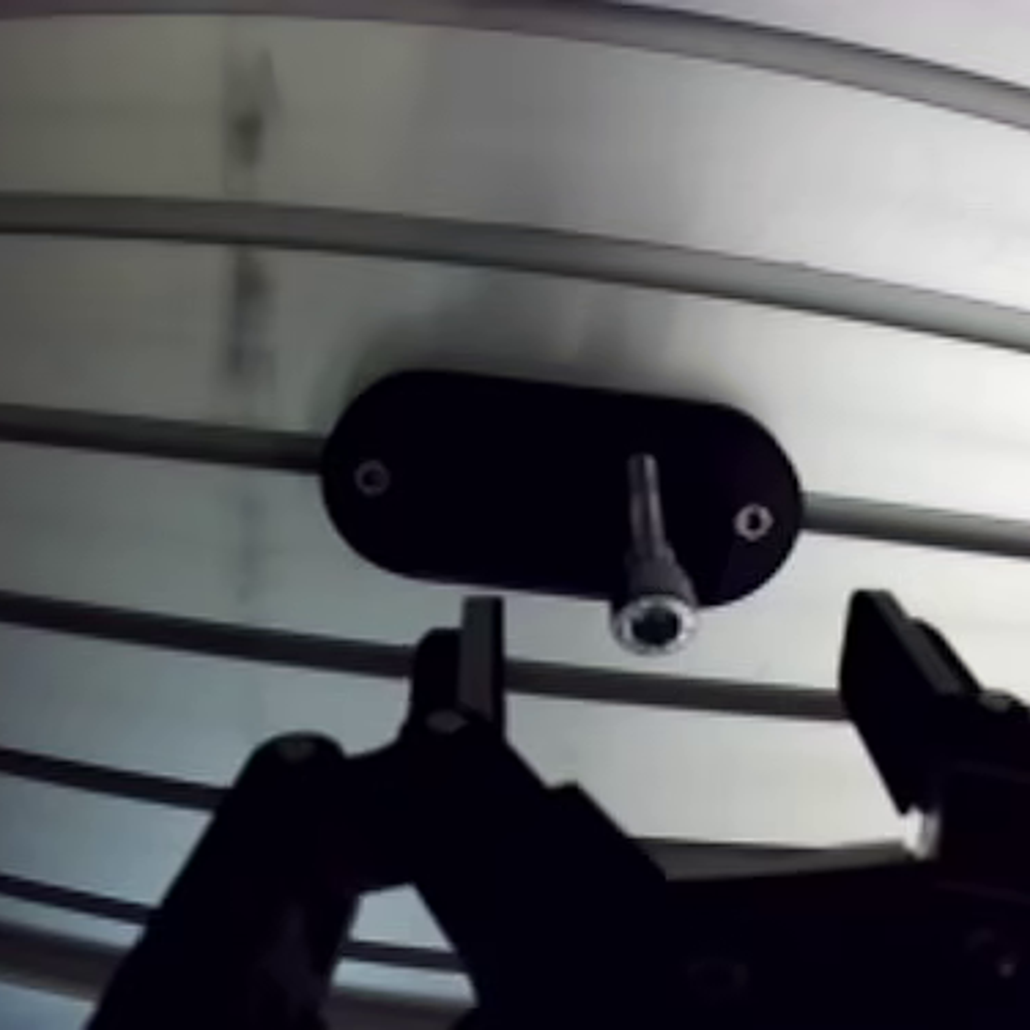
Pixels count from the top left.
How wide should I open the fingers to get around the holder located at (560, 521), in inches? about 1.8 in
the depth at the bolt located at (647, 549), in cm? about 19.3 cm
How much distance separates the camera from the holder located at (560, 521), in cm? about 21.8 cm
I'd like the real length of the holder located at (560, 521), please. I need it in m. about 0.101 m
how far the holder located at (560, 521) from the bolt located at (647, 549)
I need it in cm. about 3.0 cm
